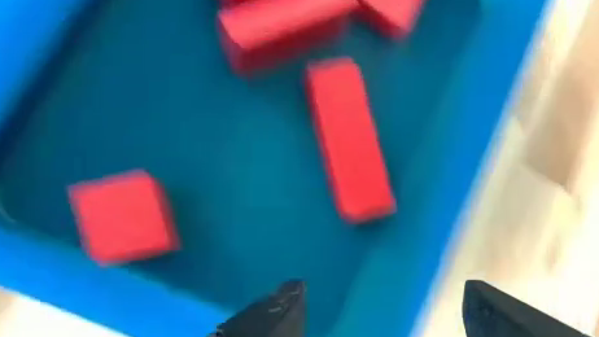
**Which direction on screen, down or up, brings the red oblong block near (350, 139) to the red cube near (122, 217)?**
down

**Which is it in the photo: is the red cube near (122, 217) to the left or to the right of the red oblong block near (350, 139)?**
left

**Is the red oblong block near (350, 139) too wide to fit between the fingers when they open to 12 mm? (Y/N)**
Y

